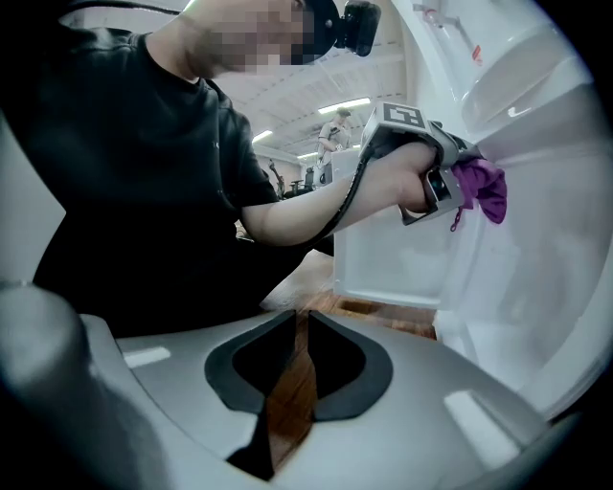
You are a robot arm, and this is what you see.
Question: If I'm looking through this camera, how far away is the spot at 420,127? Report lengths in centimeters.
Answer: roughly 10.6cm

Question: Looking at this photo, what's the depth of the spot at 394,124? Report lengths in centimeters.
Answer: roughly 11.5cm

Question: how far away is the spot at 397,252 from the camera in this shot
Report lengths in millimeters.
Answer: roughly 291mm

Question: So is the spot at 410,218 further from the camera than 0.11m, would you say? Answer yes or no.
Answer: yes

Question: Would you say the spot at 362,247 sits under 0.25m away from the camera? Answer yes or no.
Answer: no

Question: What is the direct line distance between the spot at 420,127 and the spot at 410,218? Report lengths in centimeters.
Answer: roughly 10.8cm

